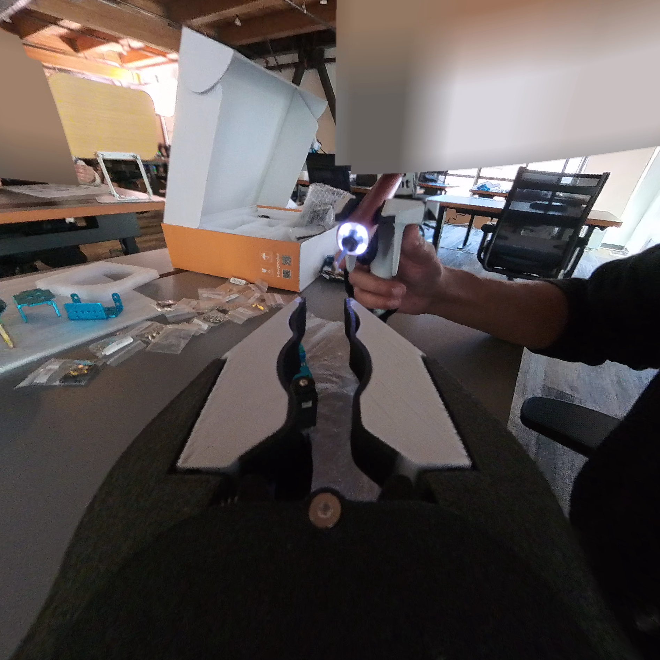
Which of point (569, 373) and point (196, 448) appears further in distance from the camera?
point (569, 373)

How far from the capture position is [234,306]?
1.446ft

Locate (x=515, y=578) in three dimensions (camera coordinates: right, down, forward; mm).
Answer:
(29, 38, 44)

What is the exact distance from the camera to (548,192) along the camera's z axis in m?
1.74

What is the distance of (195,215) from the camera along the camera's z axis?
0.49 meters

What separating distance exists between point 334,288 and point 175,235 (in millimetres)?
318

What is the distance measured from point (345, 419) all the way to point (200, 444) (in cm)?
21.3

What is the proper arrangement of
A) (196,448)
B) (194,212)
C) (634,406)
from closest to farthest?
(196,448), (634,406), (194,212)

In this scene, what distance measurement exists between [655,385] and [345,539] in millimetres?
324

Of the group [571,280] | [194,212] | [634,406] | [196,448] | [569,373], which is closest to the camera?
[196,448]

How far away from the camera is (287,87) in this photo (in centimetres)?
60.5

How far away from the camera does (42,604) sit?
14.9cm

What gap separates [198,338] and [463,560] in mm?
372

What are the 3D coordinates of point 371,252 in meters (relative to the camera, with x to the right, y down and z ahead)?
(0.038, -0.072, 0.259)

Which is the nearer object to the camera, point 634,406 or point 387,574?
point 387,574

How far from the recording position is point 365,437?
7.1 centimetres

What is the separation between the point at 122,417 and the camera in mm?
253

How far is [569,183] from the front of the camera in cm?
165.9

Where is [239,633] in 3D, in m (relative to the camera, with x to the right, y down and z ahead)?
(-0.012, 0.041, 0.039)

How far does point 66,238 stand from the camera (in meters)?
1.02

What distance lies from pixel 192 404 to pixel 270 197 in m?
0.80

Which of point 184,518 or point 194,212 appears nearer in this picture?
point 184,518

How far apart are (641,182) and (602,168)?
0.52 m
